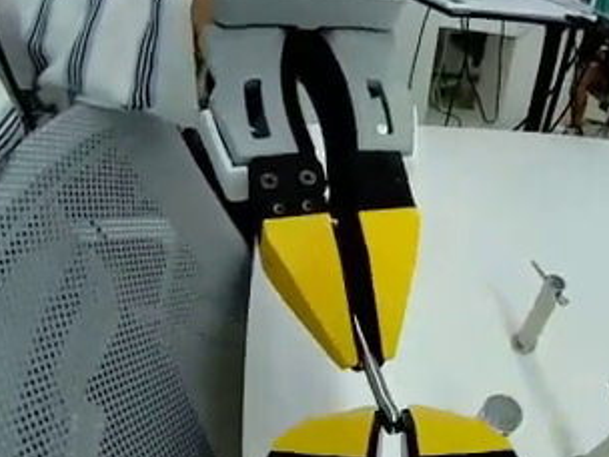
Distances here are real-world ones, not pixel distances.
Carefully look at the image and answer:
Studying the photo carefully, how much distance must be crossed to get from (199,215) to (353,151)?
0.621 ft

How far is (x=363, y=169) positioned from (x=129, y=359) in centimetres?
16.5

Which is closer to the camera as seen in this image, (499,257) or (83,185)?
(83,185)

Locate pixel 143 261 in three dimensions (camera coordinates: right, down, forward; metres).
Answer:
(-0.099, 0.020, 0.246)

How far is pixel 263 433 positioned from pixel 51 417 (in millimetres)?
118

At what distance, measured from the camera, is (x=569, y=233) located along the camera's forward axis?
1.158 feet

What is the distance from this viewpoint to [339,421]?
10.2 centimetres

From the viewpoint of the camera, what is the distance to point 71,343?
0.601ft

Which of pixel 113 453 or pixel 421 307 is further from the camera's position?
pixel 421 307

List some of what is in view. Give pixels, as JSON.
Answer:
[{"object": "thin cotter pin", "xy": [377, 373]}]

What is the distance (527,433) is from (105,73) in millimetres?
328

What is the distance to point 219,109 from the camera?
13.5 cm

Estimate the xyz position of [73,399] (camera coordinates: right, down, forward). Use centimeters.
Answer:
(-11.2, 7.9, 16.8)

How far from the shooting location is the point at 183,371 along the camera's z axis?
9.68 inches

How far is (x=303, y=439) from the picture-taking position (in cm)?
9.3

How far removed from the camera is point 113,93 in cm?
22.6

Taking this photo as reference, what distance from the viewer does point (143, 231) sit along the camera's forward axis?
0.824 feet
